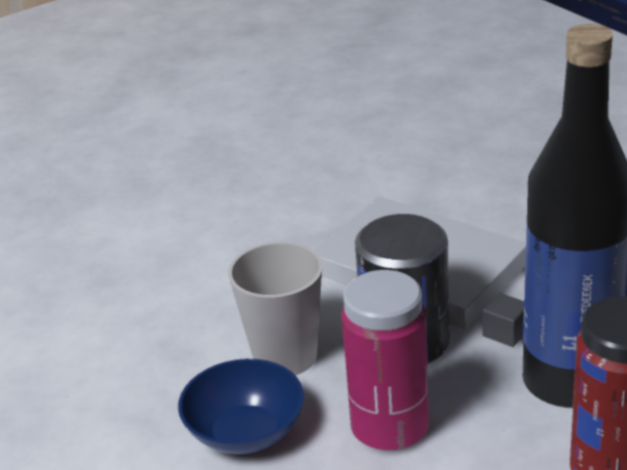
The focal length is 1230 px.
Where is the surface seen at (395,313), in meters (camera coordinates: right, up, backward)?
(0.058, -0.055, -0.862)

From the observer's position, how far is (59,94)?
147.7 cm

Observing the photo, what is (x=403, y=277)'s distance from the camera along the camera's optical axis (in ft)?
2.935

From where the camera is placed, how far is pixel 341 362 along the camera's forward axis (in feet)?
3.370

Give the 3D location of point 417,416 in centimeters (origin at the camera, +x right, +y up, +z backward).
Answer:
(7.8, -13.6, -92.1)

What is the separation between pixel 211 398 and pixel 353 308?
175 millimetres

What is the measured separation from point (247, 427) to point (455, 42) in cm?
70.9

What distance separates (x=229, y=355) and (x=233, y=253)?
0.152 m

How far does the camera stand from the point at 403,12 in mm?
1595

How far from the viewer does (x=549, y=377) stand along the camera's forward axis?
952 mm

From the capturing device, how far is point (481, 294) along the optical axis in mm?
1057

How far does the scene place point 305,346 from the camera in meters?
1.003

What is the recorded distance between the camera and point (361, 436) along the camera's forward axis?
3.066 ft

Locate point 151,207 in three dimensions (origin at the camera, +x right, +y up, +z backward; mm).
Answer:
(-165, 28, -1251)

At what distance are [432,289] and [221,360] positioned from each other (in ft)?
0.642

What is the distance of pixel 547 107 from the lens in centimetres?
136.0
